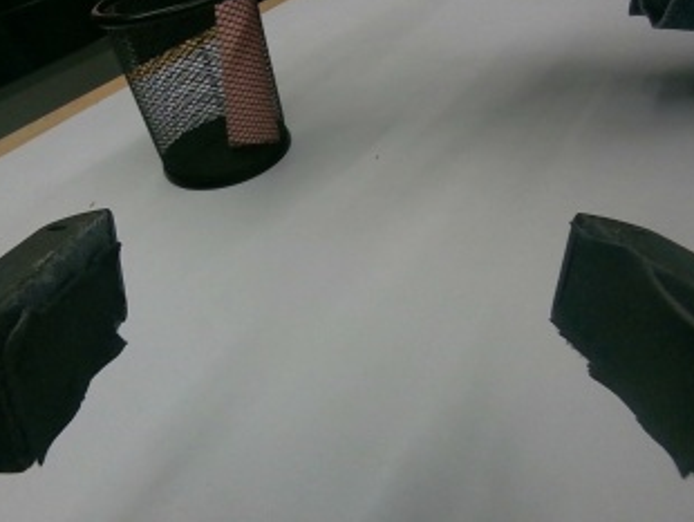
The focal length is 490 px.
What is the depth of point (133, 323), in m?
0.21
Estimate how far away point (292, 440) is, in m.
0.16
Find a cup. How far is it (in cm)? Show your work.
Position in the image: (204, 90)
Opposite edges: (132, 96), (272, 65)
Apparent span = √((272 − 132)² + (96 − 65)²) = 143 px
Actual span ≈ 7.9 cm
Distance from the camera = focal length × actual span / apparent span = 490 × 7.9 / 143 = 27.1 cm
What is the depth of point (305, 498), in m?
0.14
